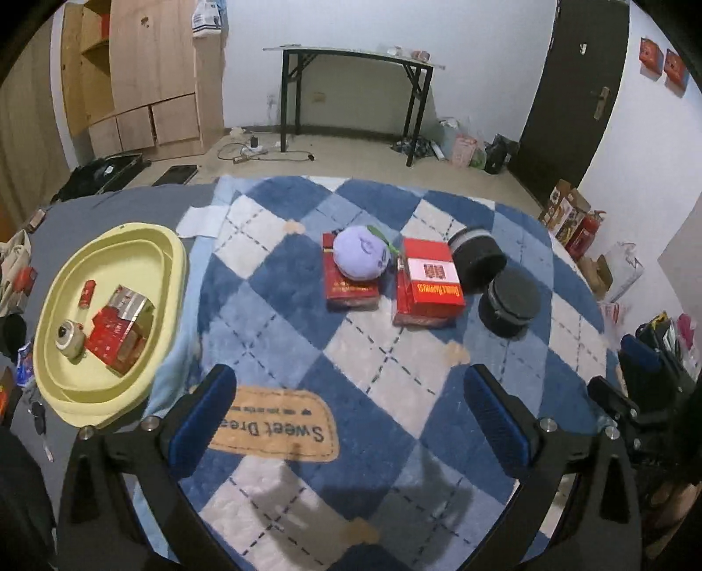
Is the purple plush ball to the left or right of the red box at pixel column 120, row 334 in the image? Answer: right
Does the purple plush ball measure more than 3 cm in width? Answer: yes
